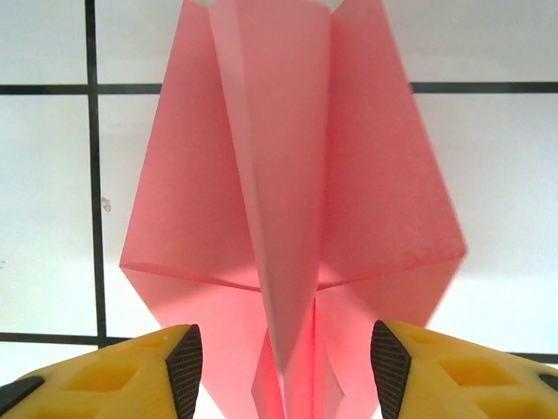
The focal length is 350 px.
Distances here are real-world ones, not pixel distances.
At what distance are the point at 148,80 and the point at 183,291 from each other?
81mm

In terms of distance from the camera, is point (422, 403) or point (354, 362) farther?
point (354, 362)

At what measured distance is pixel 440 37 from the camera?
122mm

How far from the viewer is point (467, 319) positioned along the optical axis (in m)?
0.131

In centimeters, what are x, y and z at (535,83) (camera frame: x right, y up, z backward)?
(9.2, 4.6, -12.2)

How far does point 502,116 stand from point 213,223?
11.3 cm

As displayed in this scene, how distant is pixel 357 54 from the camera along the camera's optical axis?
122 mm

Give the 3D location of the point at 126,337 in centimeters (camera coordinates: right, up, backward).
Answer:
(-6.2, -5.1, -13.9)

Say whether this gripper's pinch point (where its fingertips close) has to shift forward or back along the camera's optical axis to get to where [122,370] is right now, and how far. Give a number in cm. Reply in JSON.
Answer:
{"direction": "back", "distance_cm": 2.3}

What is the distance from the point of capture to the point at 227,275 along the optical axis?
0.429 ft

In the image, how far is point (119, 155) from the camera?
5.22 inches

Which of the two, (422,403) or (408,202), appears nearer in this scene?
(422,403)

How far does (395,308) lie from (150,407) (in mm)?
90

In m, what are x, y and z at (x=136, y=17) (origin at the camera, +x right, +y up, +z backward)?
(-0.053, 0.073, -0.127)

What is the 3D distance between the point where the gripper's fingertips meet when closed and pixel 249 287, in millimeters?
41

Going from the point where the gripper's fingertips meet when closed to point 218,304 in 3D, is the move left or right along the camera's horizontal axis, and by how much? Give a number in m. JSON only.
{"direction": "left", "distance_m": 0.025}

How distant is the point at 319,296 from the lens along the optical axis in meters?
0.127

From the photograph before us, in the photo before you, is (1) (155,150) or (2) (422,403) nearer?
(2) (422,403)

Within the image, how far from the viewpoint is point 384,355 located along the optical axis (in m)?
0.083

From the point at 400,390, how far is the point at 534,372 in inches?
0.97

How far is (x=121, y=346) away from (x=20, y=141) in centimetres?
10.6

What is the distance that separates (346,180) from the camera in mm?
125

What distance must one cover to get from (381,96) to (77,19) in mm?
117

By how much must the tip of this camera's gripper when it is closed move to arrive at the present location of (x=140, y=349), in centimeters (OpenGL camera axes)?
(-3.2, 0.5, 1.9)

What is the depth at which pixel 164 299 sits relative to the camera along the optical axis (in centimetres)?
13.4
